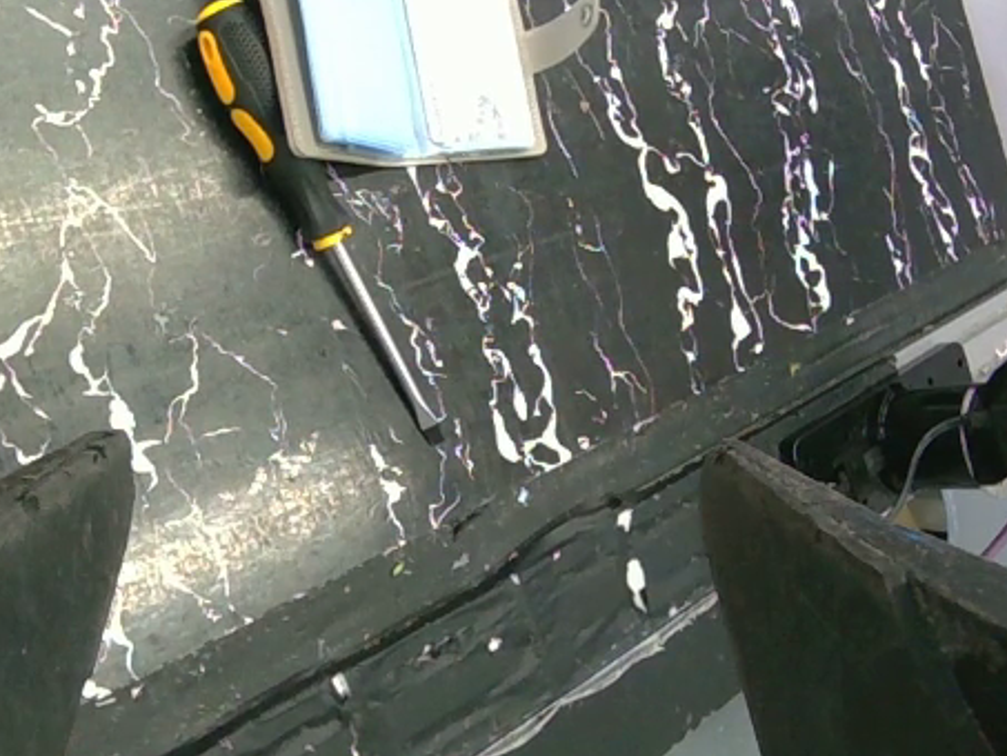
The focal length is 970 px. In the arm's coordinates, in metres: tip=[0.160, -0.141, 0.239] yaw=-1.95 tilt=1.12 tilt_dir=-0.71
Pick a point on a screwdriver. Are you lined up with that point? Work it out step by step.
Screwdriver: pixel (232, 43)
Going straight down, the gripper lands at: (61, 466)
Gap right in the image ≈ 0.047 m
Gap up in the image ≈ 0.159 m
Image right, in the arm's axes = (cos(yaw), sin(yaw)) = (cos(-1.95), sin(-1.95)) = (-0.370, -0.929)
Image up, in the arm's axes = (-sin(yaw), cos(yaw)) = (0.929, -0.370)
Move = gap right × image right + gap up × image up = 0.047 × (-0.370, -0.929) + 0.159 × (0.929, -0.370) = (0.130, -0.102) m
Target = tip + move = (0.160, -0.141) + (0.130, -0.102) = (0.290, -0.243) m
Length of the move = √(0.130² + (-0.102)²) = 0.165 m
Lined up (within 0.02 m)? 0.165 ≥ 0.02, so no
